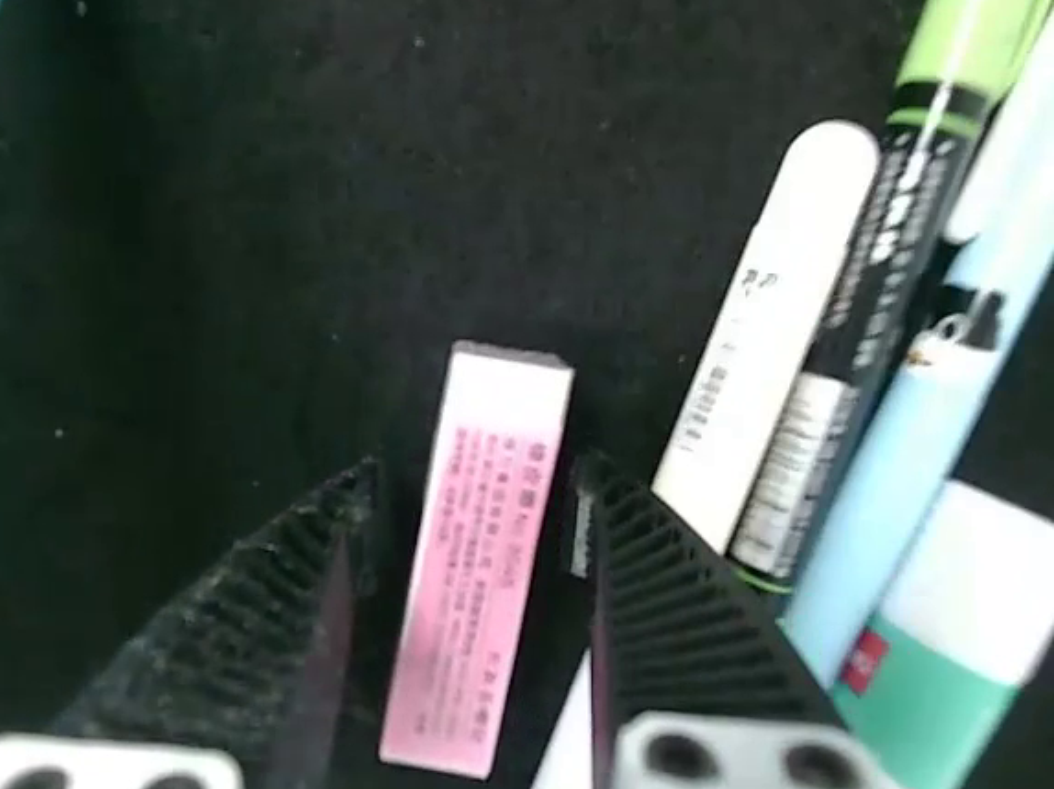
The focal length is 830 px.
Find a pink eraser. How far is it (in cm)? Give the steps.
Pixel: (505, 399)
Opposite edges: (418, 548), (531, 571)
Span in the image = sqrt((531 - 418)^2 + (571 - 548)^2) = 115 px
True span: about 1.6 cm
Distance = focal length * true span / span in the image = 830 * 1.6 / 115 = 11.5 cm
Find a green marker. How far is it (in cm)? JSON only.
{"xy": [983, 19], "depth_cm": 10.7}
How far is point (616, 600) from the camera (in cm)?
10.0
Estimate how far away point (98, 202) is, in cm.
12.5
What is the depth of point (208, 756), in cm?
7.7
